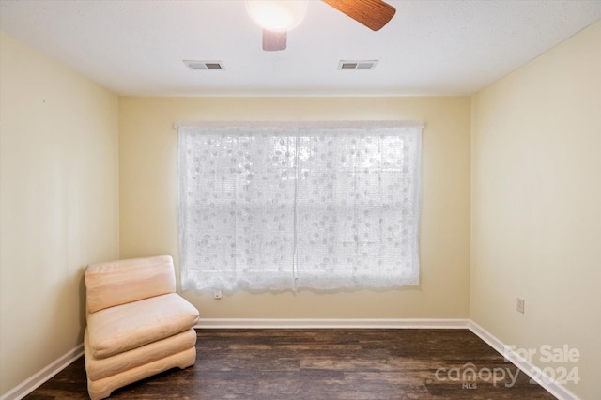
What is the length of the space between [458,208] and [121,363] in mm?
3286

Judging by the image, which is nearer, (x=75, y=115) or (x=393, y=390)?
(x=393, y=390)

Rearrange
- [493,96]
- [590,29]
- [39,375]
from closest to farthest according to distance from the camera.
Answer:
[590,29] < [39,375] < [493,96]

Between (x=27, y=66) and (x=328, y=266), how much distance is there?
116 inches

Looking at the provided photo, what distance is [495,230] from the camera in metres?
2.52

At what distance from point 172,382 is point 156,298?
0.73m

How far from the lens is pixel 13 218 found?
186 cm

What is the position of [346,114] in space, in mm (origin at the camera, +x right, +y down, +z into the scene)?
(494, -913, 2848)

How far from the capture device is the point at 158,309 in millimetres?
2211

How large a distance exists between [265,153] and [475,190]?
2228mm

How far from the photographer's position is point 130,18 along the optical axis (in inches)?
63.1

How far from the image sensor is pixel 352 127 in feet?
9.20

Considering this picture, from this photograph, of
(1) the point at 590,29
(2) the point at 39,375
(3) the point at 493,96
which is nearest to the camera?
(1) the point at 590,29

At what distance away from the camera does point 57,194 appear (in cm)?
220

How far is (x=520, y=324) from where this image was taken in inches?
87.3

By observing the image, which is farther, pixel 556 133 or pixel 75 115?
pixel 75 115

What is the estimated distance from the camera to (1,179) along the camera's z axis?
5.86 ft

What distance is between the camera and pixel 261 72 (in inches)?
91.8

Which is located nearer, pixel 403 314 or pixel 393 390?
pixel 393 390

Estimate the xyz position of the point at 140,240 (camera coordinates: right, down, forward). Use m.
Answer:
(-1.72, 0.44, 2.88)

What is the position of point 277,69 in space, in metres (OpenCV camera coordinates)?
(-0.19, -1.11, 2.27)

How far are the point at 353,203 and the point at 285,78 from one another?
4.57 ft

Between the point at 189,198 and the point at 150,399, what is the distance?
5.62ft
